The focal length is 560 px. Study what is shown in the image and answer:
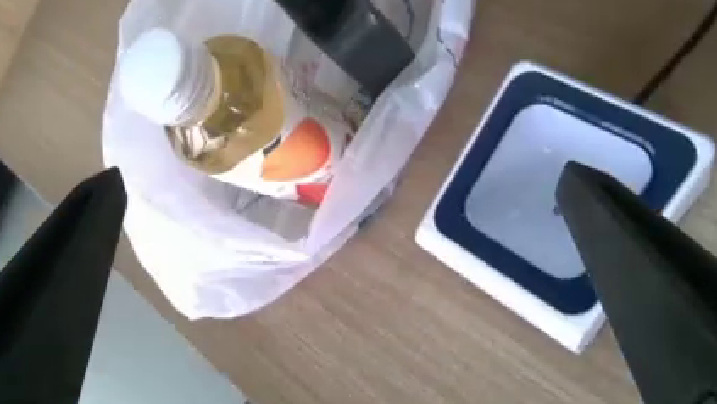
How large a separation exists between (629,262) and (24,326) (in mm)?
97

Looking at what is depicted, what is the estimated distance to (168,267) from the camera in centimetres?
34.9

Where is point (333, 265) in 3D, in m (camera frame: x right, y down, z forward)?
(-0.018, 0.042, 0.366)

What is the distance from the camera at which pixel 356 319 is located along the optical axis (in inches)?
13.82

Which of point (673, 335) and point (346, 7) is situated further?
point (346, 7)

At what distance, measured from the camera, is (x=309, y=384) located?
1.159 feet

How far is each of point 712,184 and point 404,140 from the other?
0.512ft

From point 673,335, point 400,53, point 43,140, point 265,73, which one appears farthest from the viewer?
point 43,140

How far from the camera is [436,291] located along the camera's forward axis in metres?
0.335

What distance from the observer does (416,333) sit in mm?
334

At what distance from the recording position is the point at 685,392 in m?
0.085

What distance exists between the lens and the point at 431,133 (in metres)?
0.361

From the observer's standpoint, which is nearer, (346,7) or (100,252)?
(100,252)

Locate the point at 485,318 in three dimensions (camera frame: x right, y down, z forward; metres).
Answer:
(0.070, 0.065, 0.321)

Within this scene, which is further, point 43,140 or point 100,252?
point 43,140

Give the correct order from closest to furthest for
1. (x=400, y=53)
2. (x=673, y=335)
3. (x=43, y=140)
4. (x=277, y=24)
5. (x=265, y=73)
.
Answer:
(x=673, y=335), (x=265, y=73), (x=400, y=53), (x=277, y=24), (x=43, y=140)

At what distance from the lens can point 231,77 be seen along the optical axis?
0.875 feet

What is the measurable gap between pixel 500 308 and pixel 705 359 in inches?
9.60

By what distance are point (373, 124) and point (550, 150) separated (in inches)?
3.71

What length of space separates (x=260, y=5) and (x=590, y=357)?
0.319m

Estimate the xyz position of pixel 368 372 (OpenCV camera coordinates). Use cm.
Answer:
(0.5, 10.4, 34.0)

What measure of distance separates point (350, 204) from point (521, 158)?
10.2cm

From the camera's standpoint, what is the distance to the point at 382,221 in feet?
1.177
